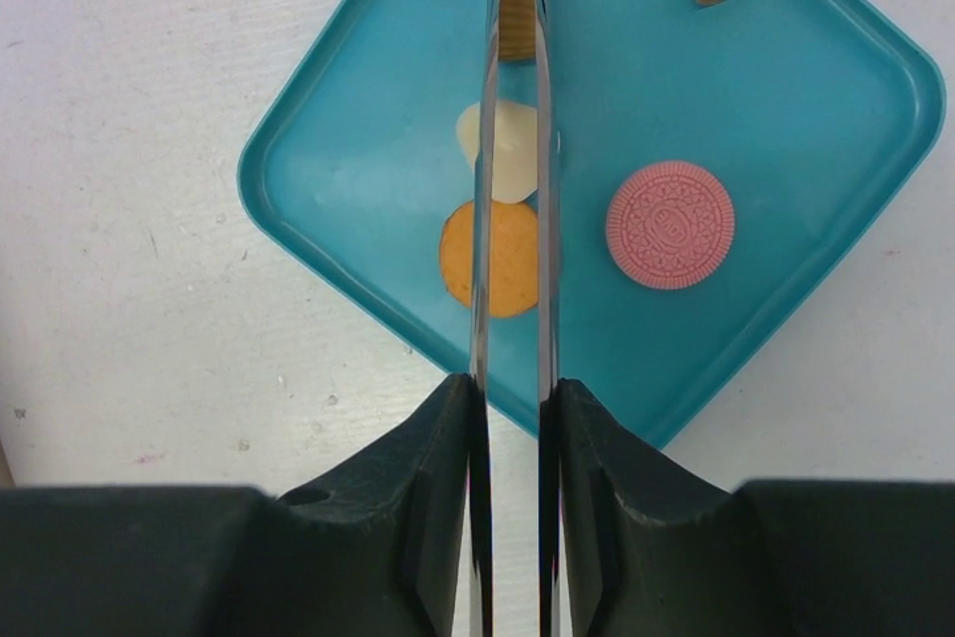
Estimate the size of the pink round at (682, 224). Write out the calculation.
Real size: about 4.4 cm
Edges: (606, 224), (734, 224)
Size in the image = 734 - 606 = 128 px
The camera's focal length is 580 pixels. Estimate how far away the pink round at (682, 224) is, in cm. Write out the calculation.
Depth = focal length * real size / size in the image = 580 * 4.4 / 128 = 19.9 cm
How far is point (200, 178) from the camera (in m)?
0.214
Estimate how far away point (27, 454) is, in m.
0.238
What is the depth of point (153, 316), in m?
0.225
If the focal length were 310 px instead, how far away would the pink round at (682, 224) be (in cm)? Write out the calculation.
Depth = focal length * real size / size in the image = 310 * 4.4 / 128 = 10.7 cm
